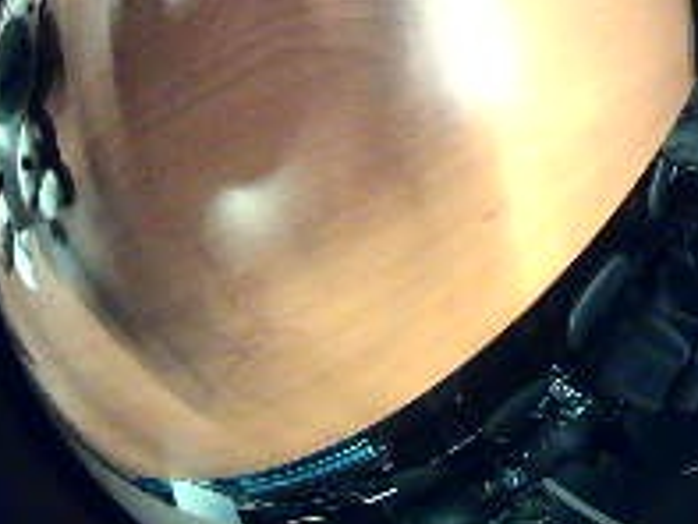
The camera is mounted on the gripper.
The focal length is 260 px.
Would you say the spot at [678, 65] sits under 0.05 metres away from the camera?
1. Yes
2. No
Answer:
2
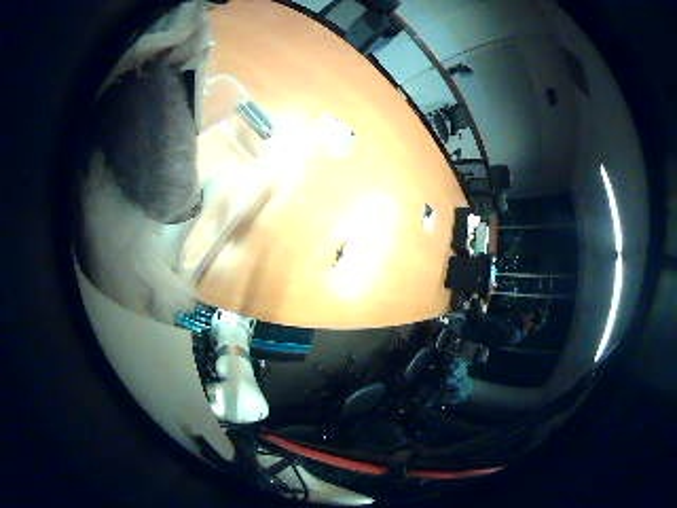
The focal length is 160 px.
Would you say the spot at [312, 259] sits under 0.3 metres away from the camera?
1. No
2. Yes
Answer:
1
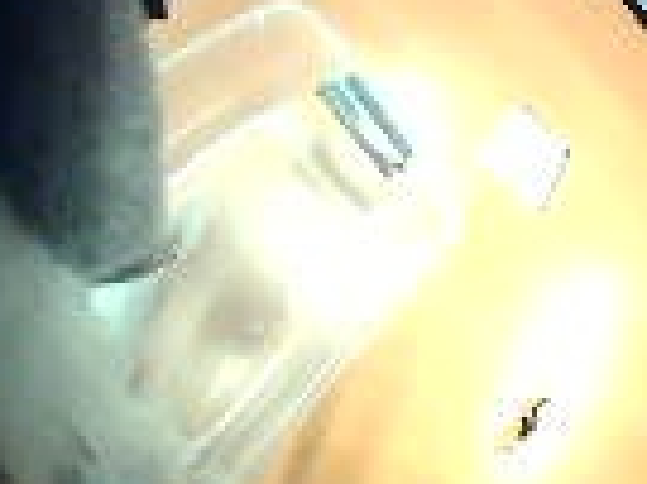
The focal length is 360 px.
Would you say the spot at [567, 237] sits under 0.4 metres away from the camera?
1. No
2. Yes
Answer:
1
